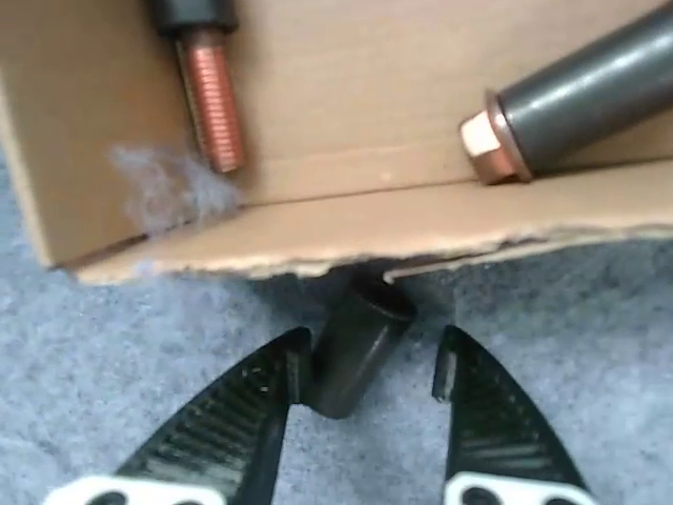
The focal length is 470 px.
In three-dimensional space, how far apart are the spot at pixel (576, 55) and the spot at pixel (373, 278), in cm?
around 7cm
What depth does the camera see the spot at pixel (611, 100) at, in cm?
around 9cm
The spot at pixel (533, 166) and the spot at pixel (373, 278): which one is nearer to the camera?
the spot at pixel (533, 166)
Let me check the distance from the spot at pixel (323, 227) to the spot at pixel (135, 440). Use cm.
around 11cm
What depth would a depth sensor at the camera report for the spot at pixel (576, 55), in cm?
around 9cm
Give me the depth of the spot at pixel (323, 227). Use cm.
around 9cm
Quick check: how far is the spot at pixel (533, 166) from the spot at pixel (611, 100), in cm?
around 2cm
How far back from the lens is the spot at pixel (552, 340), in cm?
around 12cm
